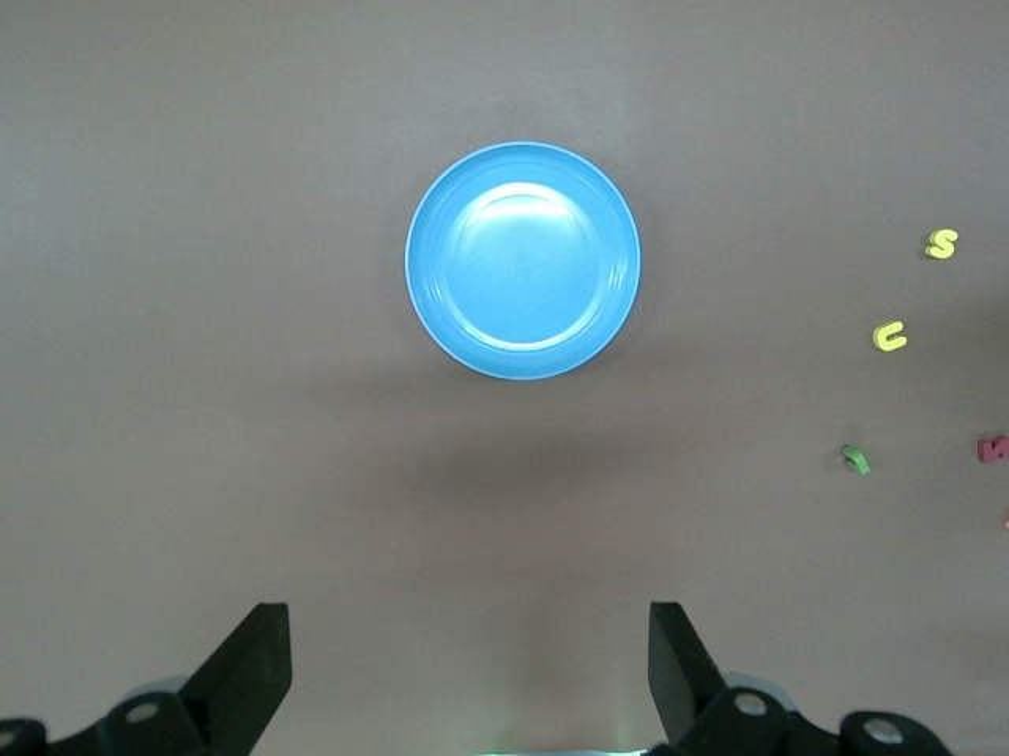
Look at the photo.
[request] Can I get the width of the blue plate?
[reply] The blue plate: about 20 cm.
[request] The blue plate is how far from the camera?
[reply] Roughly 53 cm from the viewpoint.
